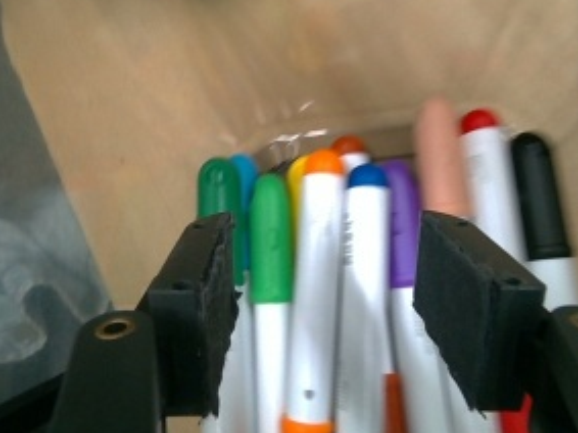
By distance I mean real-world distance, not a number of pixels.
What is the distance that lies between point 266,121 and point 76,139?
96mm

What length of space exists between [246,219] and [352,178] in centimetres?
4.2

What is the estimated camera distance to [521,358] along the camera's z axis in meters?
0.073

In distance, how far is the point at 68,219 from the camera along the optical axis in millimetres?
211

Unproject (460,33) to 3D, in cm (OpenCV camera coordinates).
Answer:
(7.4, -7.9, 19.0)

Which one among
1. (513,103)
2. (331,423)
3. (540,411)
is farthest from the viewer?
(513,103)

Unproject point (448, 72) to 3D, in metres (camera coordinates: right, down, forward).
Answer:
(0.068, -0.061, 0.188)

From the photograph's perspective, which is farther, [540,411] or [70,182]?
[70,182]

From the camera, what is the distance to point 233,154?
20.0 centimetres

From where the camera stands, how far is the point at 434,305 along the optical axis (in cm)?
9.2

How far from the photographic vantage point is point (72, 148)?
0.713 ft

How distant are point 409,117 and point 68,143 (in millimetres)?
163

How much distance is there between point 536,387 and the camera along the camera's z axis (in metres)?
0.070

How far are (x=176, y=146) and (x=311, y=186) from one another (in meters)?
0.075

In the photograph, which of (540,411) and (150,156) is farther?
(150,156)

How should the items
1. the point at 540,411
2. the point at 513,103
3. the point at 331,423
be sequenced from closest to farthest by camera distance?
1. the point at 540,411
2. the point at 331,423
3. the point at 513,103

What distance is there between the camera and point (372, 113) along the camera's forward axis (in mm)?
192

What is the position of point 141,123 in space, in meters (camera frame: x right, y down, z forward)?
(-0.070, -0.045, 0.212)

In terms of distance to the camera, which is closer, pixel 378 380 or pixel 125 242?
pixel 378 380

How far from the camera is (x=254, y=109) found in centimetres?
20.3

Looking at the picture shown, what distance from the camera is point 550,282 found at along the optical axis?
0.148 metres

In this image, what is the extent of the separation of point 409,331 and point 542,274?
4.9 centimetres

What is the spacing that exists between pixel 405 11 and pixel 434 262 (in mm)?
148
